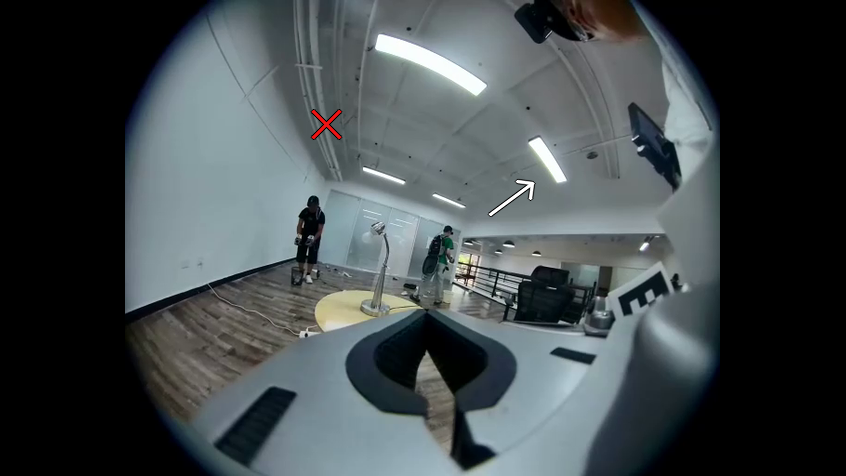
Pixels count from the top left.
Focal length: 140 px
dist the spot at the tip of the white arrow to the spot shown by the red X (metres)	5.4
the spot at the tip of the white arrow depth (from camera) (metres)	3.5
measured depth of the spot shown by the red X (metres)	1.8
